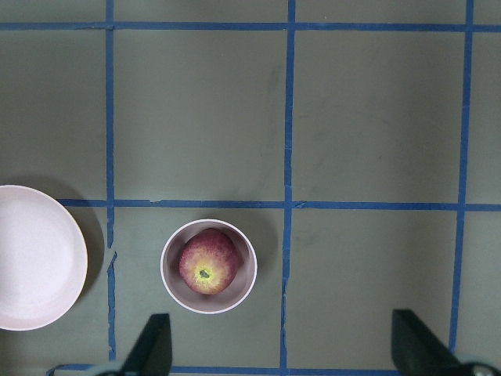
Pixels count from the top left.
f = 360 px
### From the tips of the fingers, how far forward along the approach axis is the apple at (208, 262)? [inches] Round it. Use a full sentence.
The fingertips would come level with the apple at (208, 262) after a forward move of 11 in.

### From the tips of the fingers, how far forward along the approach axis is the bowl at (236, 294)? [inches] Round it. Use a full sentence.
The fingertips would come level with the bowl at (236, 294) after a forward move of 12 in.

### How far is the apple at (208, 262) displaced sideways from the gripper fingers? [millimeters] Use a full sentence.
Taken left-right from the claw, the apple at (208, 262) is located 66 mm to the left.

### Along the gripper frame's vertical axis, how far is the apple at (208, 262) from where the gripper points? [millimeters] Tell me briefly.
Move the gripper 57 mm down.

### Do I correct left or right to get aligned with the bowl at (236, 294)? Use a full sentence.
Relative to the gripper, the bowl at (236, 294) is on the left.

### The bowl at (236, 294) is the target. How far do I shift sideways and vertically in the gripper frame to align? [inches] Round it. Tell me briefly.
Go 1 in to the left and 4 in down.

